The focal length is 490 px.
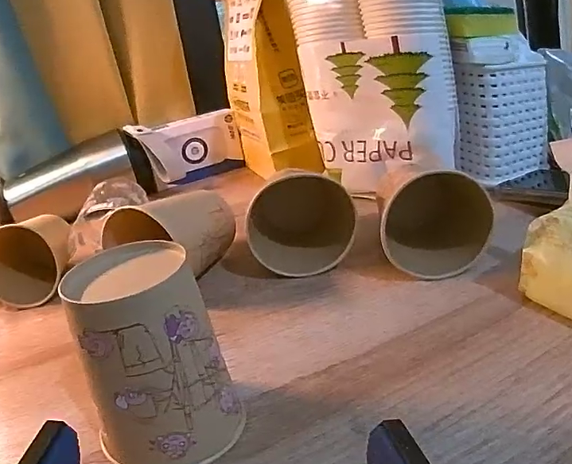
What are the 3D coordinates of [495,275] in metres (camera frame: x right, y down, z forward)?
(0.139, 0.025, 0.302)

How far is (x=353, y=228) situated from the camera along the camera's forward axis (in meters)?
0.336

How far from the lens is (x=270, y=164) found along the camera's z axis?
0.524 meters

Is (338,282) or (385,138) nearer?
(338,282)

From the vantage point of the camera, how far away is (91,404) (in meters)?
0.234

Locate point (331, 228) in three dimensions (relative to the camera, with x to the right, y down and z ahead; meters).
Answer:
(0.033, -0.003, 0.361)

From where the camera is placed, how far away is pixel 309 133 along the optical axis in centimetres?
50.5

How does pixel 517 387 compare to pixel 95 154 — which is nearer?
pixel 517 387

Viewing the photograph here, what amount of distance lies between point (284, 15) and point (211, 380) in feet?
1.272

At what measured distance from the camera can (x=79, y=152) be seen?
0.527m

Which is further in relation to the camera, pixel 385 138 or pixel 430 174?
pixel 385 138

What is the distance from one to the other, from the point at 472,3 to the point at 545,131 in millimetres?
142

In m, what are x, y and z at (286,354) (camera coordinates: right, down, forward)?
(0.001, 0.066, 0.258)

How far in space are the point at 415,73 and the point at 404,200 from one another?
0.130 meters

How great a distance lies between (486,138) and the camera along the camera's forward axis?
41.6 cm

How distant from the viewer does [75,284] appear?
0.599 ft

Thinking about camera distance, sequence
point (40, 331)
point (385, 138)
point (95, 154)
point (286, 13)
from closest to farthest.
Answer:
point (40, 331) < point (385, 138) < point (286, 13) < point (95, 154)

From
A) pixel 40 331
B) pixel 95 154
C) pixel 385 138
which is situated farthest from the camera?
pixel 95 154

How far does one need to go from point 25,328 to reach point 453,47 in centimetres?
41.5

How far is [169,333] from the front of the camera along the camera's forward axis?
0.573 feet

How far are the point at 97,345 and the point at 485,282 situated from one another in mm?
237

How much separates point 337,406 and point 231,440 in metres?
0.052

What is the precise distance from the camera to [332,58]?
41.2 cm
